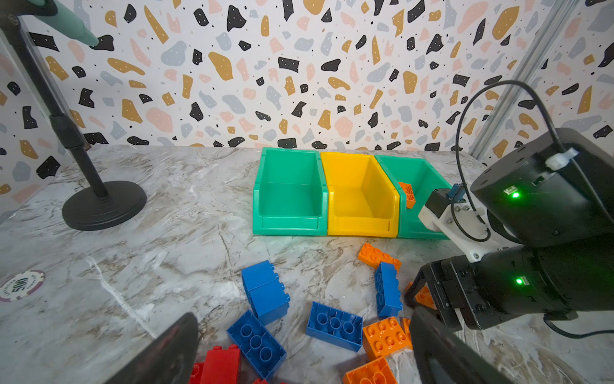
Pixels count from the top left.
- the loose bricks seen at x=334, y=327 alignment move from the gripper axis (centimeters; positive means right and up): [3.8, -15.8]
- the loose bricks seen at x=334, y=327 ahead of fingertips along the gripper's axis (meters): 0.104
